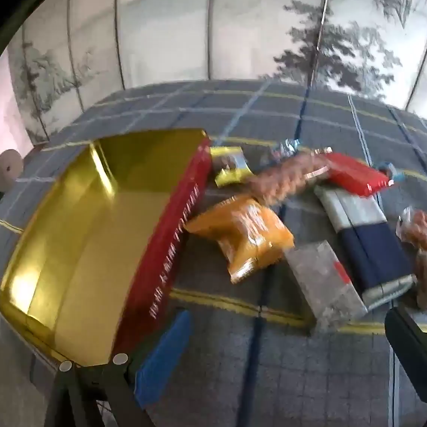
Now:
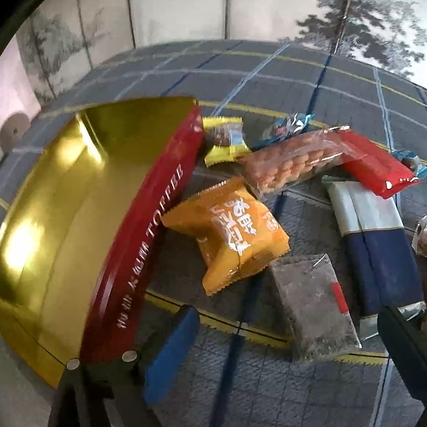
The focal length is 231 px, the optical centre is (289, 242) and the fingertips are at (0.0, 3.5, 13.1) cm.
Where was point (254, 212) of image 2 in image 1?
[264, 215]
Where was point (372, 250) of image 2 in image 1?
[363, 239]
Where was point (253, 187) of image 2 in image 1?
[260, 199]
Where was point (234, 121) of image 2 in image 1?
[235, 150]
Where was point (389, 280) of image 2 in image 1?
[381, 261]
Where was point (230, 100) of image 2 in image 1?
[227, 134]
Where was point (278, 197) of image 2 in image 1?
[280, 209]
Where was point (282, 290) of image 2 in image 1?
[295, 270]
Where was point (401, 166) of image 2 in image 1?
[378, 174]
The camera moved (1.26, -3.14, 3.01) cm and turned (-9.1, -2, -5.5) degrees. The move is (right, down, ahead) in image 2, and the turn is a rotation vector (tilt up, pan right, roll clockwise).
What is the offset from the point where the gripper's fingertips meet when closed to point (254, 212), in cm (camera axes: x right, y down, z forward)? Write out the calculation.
In image 1: (264, 215)
Lens distortion: small
Without the rotation = (264, 215) rotated by (9.1, 2, 5.5) degrees = (276, 175)
Parallax in y = 175 - 212 = -37 px
Pixels from centre = 175 - 242 = -67 px
Depth = (focal length * move down - pixels from centre * move ahead) / parallax = (231 * (-3.14) - (-67) * 3.01) / (-37) = (-725.34 - (-201.67)) / (-37) = -523.67 / (-37) = 14.2 cm
Right of the camera = (x - centre x) * depth / focal length = (254 - 289) * 14.2 / 231 = -2.2 cm
Down from the camera = (y - centre y) * depth / focal length = (212 - 242) * 14.2 / 231 = -1.8 cm
From the fingertips = (right, down, depth) - fingertips = (-2.2, -1.8, 14.2) - (0.0, 3.5, 13.1) = (-2.2, -5.3, 1.1) cm
Between the fingers? no
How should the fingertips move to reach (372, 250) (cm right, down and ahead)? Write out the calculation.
In image 1: (363, 239)
Lens distortion: small
Without the rotation = (363, 239) rotated by (9.1, 2, 5.5) degrees = (375, 209)
Parallax in y = 209 - 250 = -41 px
Pixels from centre = 209 - 242 = -33 px
Depth = (focal length * move down - pixels from centre * move ahead) / parallax = (231 * (-3.14) - (-33) * 3.01) / (-41) = (-725.34 - (-99.33)) / (-41) = -626.01 / (-41) = 15.3 cm
Right of the camera ≈ 5.7 cm
Down from the camera ≈ 0.5 cm
From the fingertips = (right, down, depth) - fingertips = (5.7, 0.5, 15.3) - (0.0, 3.5, 13.1) = (5.7, -3.0, 2.2) cm
Between the fingers? no
